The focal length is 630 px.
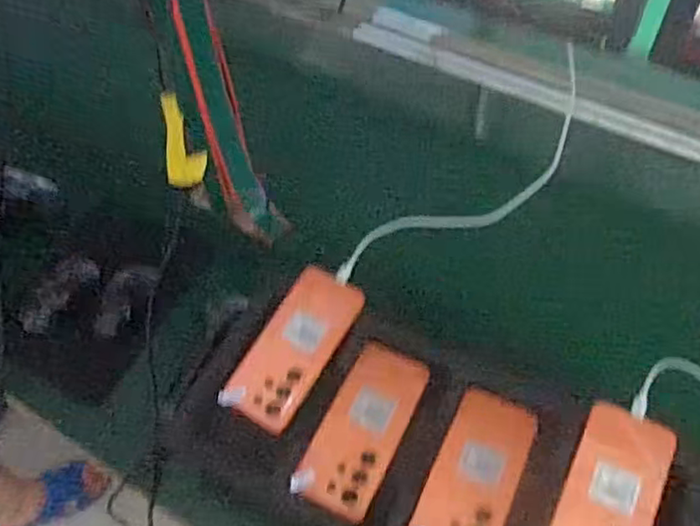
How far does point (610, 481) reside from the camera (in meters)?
0.577

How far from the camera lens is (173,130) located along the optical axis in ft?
2.013

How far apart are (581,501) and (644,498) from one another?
0.180ft

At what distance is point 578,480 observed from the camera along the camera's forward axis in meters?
0.581

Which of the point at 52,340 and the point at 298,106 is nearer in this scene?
the point at 52,340

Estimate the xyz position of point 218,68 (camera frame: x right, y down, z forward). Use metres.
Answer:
(-0.150, -0.221, 0.721)

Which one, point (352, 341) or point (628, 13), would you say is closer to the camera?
point (628, 13)

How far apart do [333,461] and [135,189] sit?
0.596 meters

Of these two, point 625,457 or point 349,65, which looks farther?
point 349,65

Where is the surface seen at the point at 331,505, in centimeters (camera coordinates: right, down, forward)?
(-1.7, 22.4, 58.7)

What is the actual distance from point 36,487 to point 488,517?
1095mm

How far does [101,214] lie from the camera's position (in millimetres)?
939

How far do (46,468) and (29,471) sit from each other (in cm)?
3.6

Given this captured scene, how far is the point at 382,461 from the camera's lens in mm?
610

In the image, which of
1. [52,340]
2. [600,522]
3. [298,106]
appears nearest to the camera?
[600,522]

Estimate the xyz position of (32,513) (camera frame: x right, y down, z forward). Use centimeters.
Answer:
(-65.8, 51.8, 131.4)

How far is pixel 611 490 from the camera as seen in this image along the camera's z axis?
57.3 cm

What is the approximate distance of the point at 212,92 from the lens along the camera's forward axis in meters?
0.727

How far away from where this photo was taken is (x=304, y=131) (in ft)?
3.315

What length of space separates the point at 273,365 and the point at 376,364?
0.107 meters

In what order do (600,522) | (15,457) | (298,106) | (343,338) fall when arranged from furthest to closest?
(15,457) > (298,106) > (343,338) > (600,522)

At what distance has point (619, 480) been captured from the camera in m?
0.576

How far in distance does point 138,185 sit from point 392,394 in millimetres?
591
